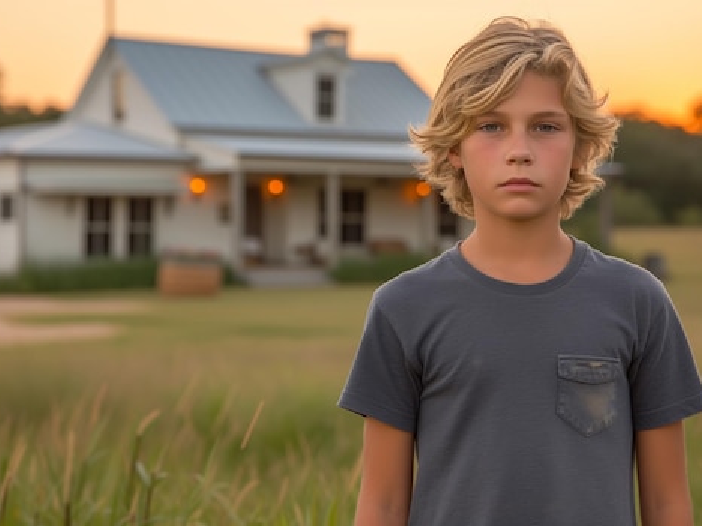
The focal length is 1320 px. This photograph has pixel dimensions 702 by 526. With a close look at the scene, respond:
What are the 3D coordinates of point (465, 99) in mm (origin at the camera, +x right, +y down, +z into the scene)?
(190, -270, 2172)

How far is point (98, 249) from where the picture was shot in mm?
28094

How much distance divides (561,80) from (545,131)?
0.09 metres

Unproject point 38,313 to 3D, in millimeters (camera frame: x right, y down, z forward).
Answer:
(-4719, 770, 19844)

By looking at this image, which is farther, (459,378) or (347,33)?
(347,33)

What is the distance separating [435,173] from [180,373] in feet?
16.6

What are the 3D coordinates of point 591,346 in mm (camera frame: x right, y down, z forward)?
(393, 137, 2146)

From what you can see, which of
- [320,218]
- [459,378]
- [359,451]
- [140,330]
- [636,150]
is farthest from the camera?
[636,150]

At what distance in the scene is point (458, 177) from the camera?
94.0 inches

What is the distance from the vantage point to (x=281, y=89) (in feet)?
107

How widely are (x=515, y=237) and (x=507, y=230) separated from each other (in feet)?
0.06

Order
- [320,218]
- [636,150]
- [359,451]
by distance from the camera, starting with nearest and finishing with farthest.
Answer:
[359,451], [320,218], [636,150]

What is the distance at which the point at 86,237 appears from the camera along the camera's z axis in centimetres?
2786

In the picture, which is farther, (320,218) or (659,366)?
(320,218)

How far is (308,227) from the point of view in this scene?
101ft

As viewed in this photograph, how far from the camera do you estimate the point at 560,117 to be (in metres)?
2.18

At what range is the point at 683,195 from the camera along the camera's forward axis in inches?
2694

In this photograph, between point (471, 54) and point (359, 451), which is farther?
point (359, 451)

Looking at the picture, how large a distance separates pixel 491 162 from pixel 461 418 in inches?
16.8

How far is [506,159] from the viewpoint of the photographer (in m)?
2.14

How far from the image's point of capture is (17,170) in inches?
1069

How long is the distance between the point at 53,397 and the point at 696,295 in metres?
18.3

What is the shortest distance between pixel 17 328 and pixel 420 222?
16.5 metres
